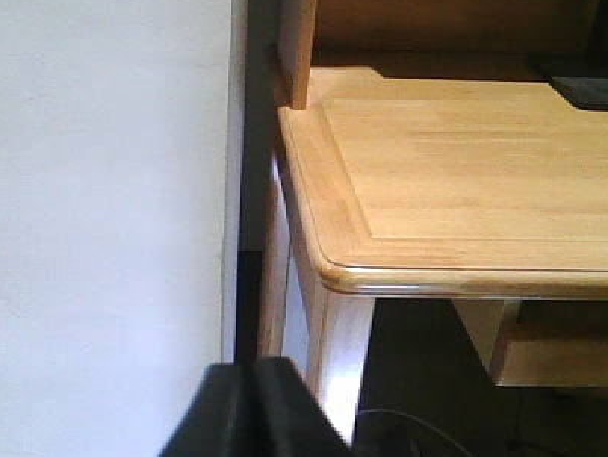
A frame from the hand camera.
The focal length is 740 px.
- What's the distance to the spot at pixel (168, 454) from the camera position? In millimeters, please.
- About 87 mm.
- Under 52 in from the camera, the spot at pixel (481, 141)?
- Yes.
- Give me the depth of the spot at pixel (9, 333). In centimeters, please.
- It's about 86.1 cm away.
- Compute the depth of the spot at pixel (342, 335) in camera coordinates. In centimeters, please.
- 57.2 cm.
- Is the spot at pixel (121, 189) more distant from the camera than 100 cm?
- No.
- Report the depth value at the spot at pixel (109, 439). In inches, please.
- Close to 38.0 in.
